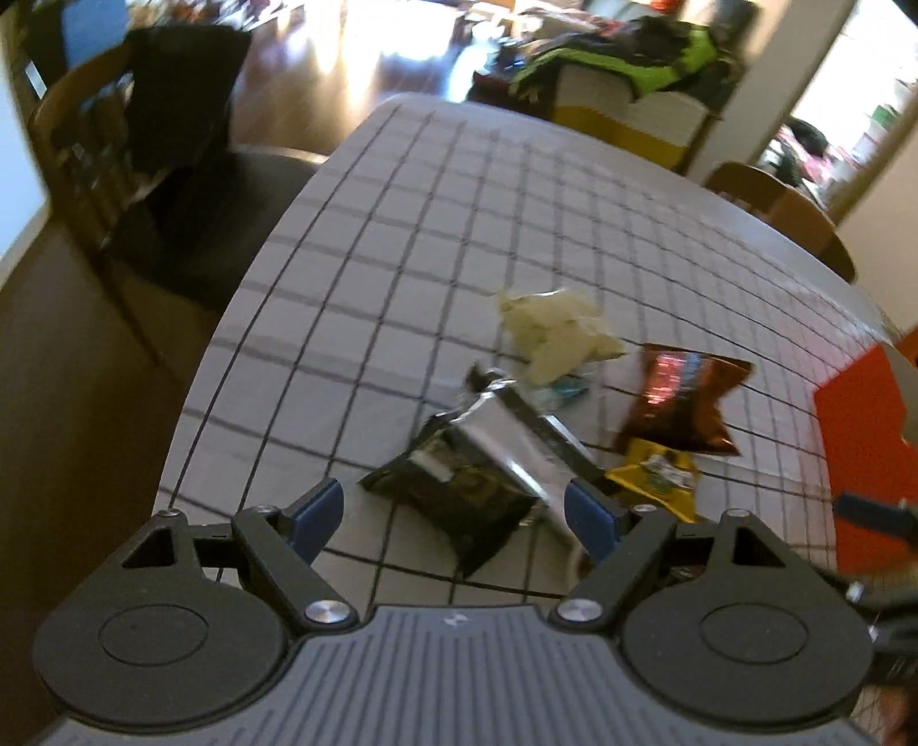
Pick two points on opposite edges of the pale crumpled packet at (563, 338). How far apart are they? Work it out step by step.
Physical span ≈ 5.1 cm
Edges: (545, 292), (576, 370)
Span in pixels = √((576 - 545)² + (370 - 292)²) = 84 px
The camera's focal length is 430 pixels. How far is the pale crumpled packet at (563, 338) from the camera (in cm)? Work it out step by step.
Distance = focal length · physical span / span in pixels = 430 · 5.1 / 84 = 26.1 cm
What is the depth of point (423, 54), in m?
2.473
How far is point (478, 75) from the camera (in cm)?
203.8
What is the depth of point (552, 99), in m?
1.584
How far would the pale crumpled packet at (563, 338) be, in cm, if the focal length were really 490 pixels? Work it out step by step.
Distance = focal length · physical span / span in pixels = 490 · 5.1 / 84 = 29.8 cm
